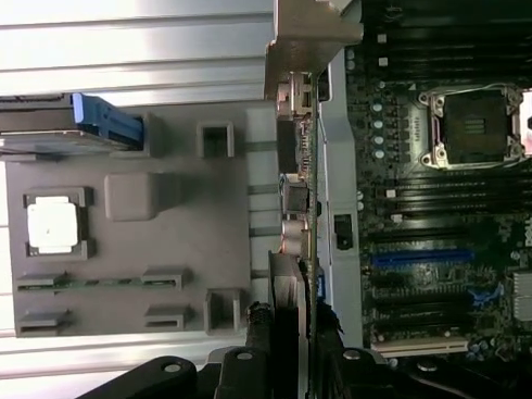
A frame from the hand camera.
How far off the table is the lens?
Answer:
About 40.1 cm.
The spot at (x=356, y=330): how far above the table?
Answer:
About 16.8 cm.
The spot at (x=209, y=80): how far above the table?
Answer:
About 0.0 cm.
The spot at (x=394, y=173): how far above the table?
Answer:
About 1.6 cm.
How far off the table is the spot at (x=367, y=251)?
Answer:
About 1.6 cm.
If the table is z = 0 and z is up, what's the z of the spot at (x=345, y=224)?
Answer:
About 16.7 cm.
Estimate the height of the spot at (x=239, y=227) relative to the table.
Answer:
About 0.0 cm.
